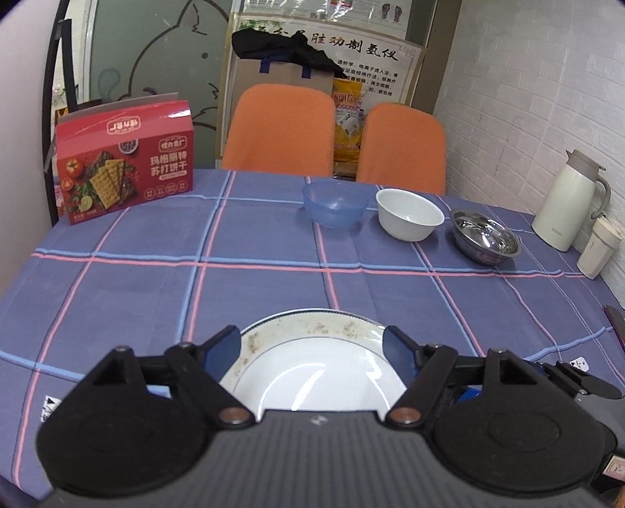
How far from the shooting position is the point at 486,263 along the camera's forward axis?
16.62 inches

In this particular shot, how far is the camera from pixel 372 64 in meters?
1.17

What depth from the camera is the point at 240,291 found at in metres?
0.30

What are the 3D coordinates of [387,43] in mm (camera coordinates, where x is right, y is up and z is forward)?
(314, 1050, 1098)

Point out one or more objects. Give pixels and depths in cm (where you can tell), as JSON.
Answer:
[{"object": "red cracker box", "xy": [125, 160], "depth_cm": 33.9}, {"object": "blue bowl", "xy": [334, 203]}, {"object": "white thermos", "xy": [566, 207], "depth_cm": 51.8}, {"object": "white bowl", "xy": [408, 212]}, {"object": "cup", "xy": [599, 250]}, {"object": "checked tablecloth", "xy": [254, 289], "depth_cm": 30.6}]

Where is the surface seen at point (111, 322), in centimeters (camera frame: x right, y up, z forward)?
(-20.8, -6.2, 22.7)

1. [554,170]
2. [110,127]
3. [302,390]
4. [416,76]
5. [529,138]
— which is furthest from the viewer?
[416,76]

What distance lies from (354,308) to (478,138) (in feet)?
3.57

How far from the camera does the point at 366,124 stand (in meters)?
0.95

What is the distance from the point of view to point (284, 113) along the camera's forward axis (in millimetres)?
870

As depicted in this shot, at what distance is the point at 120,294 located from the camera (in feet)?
0.84

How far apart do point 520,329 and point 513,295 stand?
0.249 feet

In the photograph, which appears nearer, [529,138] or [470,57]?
[529,138]

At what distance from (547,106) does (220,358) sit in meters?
1.08

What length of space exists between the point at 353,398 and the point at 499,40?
136.0 cm

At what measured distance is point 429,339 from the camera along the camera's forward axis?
0.956 ft

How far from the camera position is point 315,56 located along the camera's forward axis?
0.99m

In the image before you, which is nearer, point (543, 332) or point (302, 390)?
point (302, 390)
